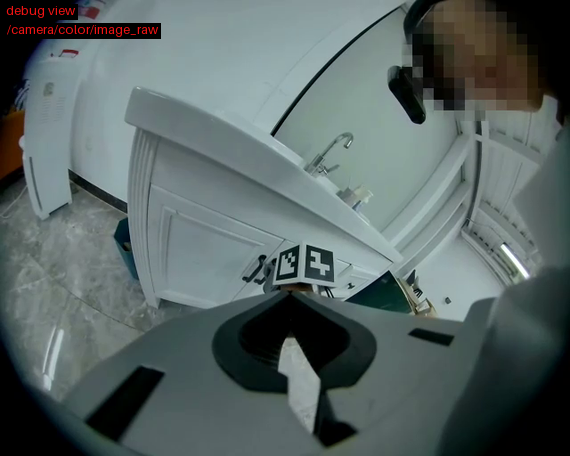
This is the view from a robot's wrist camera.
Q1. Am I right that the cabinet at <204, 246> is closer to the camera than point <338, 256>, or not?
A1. yes

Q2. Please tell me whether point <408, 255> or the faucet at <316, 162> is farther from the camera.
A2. point <408, 255>

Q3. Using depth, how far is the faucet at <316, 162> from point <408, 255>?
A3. 244.4 cm

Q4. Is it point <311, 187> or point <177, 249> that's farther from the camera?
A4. point <177, 249>

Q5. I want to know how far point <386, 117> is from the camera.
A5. 67.3 cm

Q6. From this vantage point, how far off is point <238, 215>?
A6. 24.2 cm

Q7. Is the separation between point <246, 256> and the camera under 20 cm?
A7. no

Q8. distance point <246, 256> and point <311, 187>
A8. 22.8 cm

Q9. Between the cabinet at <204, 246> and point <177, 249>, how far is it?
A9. 7.3 cm

